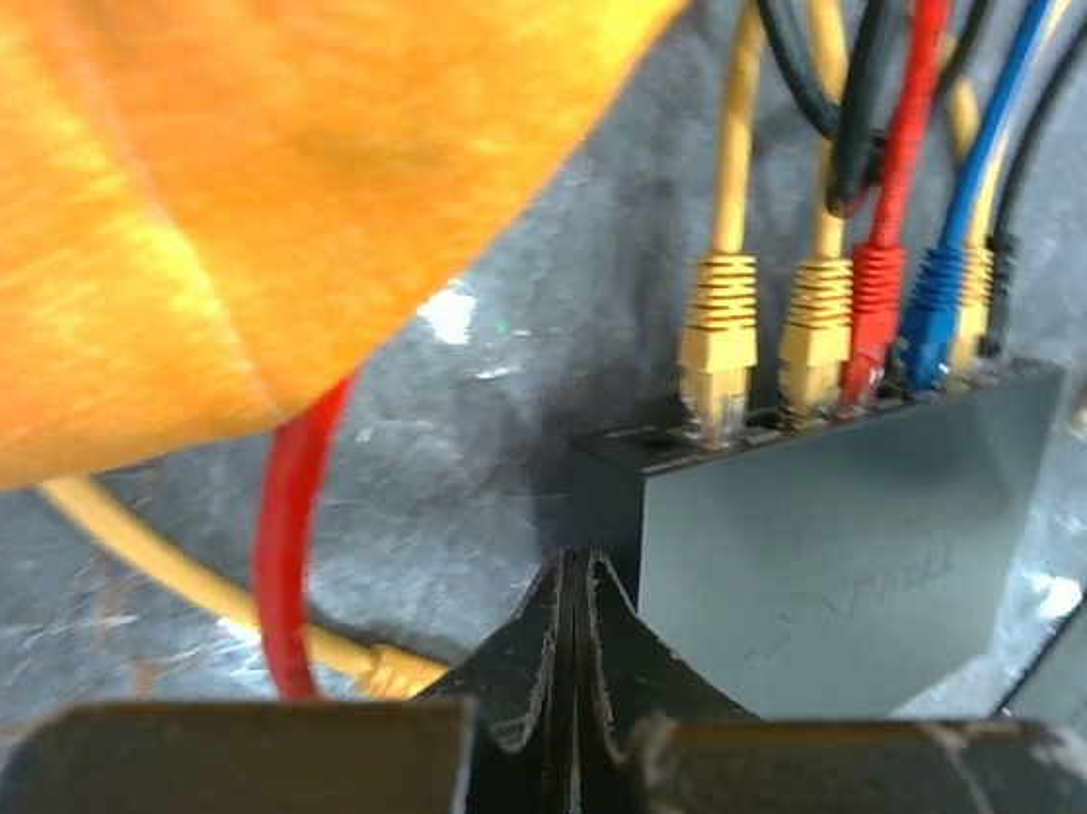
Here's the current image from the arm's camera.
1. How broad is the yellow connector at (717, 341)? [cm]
1.5 cm
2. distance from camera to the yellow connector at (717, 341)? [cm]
15.1 cm
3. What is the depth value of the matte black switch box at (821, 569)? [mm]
177 mm
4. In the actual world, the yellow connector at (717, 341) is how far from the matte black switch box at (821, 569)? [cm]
6.2 cm
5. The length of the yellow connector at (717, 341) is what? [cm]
3.8 cm
